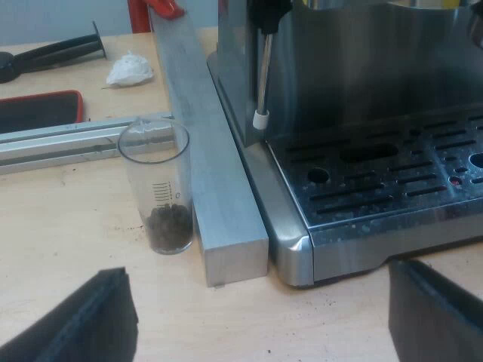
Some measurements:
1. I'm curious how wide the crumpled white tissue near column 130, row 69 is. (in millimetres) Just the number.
51
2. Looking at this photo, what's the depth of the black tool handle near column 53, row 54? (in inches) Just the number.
23.2
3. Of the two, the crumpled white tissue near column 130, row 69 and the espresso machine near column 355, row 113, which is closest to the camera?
espresso machine
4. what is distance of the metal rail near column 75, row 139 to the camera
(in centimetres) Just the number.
45.8
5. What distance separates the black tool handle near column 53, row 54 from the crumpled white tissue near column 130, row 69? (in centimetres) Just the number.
11.4
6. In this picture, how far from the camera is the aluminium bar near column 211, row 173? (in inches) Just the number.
15.6
